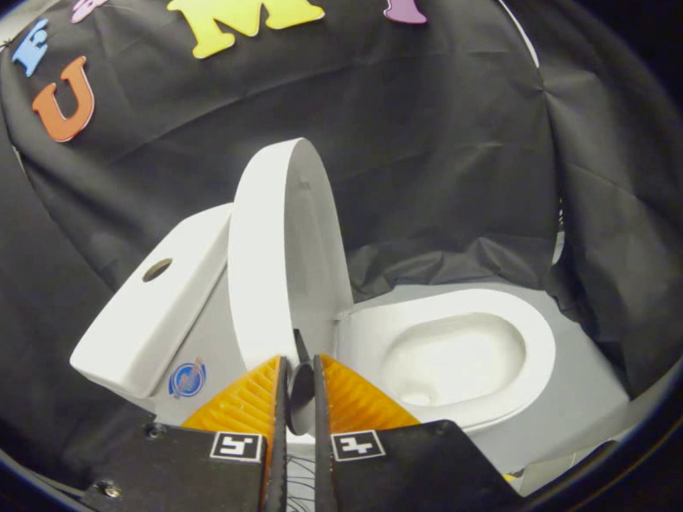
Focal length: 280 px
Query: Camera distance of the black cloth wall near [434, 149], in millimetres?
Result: Around 832 millimetres.
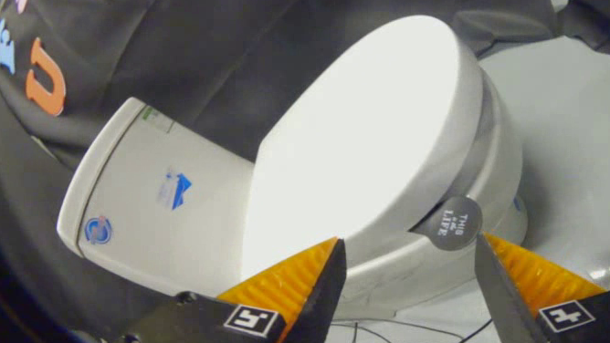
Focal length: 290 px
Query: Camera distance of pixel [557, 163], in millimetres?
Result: Around 434 millimetres.
